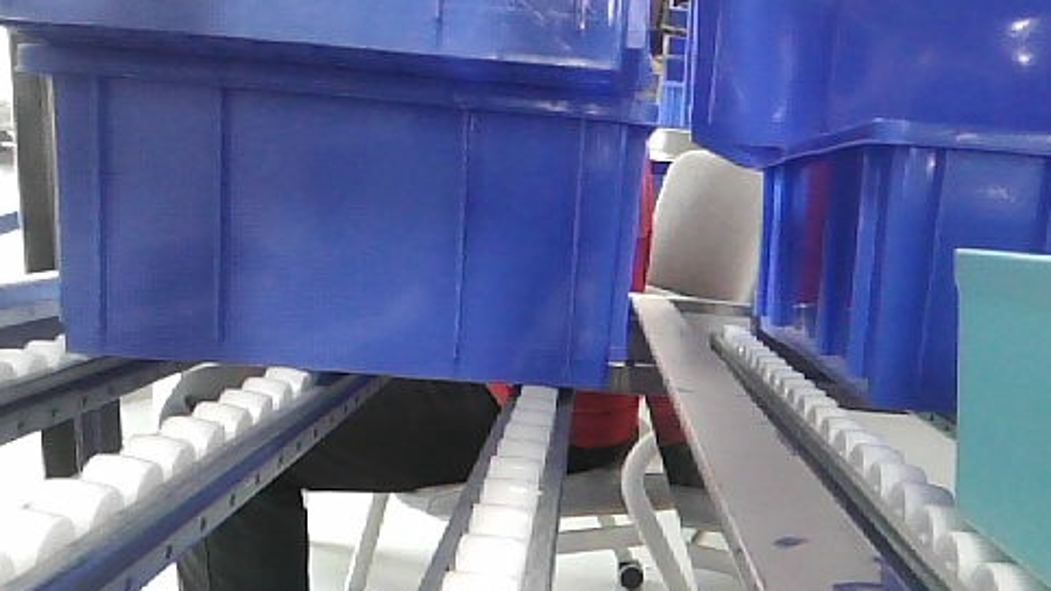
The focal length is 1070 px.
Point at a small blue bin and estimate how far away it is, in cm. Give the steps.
Pixel: (275, 214)
Endpoints: (60, 199), (634, 240)
Span in pixels = √((634 − 60)² + (240 − 199)²) = 575 px
Real span ≈ 31.8 cm
Distance = focal length × real span ÷ span in pixels = 1070 × 31.8 ÷ 575 = 59.2 cm
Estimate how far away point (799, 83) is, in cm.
85.7
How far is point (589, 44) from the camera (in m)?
0.549
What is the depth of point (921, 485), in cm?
44.4
